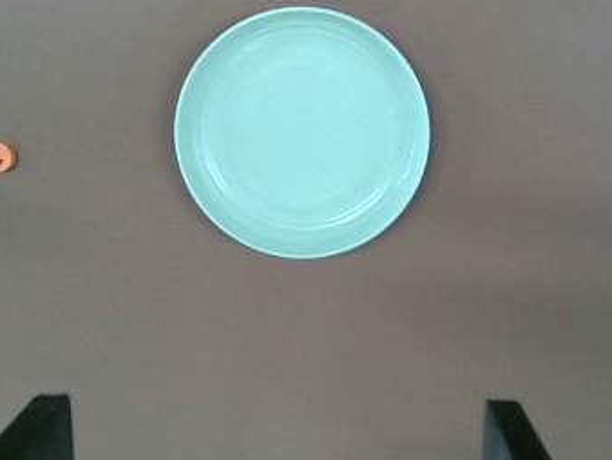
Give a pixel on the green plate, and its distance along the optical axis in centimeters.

<305, 134>, 56.1 cm

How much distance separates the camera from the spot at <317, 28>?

52.9 cm

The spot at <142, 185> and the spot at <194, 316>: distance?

12.2 cm

